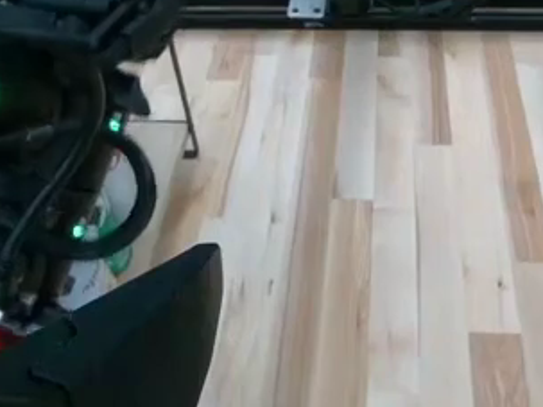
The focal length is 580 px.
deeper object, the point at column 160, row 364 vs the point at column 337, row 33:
the point at column 337, row 33
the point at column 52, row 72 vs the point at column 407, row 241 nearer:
the point at column 52, row 72
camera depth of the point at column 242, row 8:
81.8 cm
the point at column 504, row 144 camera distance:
62.4 cm
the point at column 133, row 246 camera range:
56.1 cm
